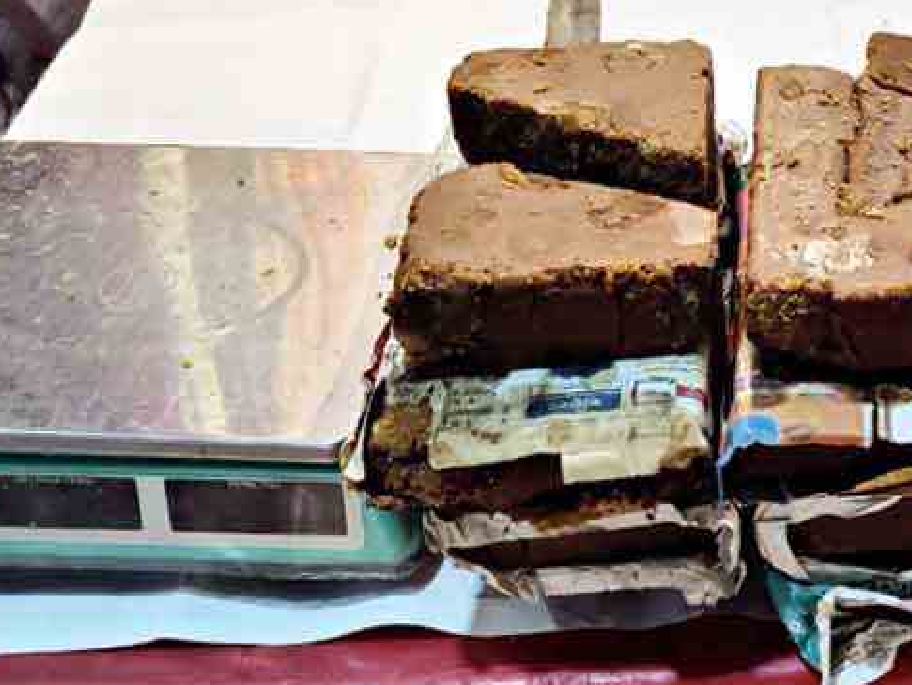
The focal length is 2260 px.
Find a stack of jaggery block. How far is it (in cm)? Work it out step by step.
Position in the image: (566, 328)
Opposite edges: (551, 593), (582, 47)
Span in the image = sqrt((582 - 551)^2 + (593 - 47)^2) = 547 px
Real span ≈ 28.3 cm
Depth = focal length * real span / span in the image = 2260 * 28.3 / 547 = 116.9 cm
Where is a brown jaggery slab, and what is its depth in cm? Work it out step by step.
Position in the image: (549, 272)
Opposite edges: (399, 276), (714, 268)
Span in the image = sqrt((714 - 399)^2 + (276 - 268)^2) = 315 px
Real span ≈ 16.2 cm
Depth = focal length * real span / span in the image = 2260 * 16.2 / 315 = 116.2 cm
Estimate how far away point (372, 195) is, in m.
1.363
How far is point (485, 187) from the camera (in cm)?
122.3
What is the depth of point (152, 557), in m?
1.223
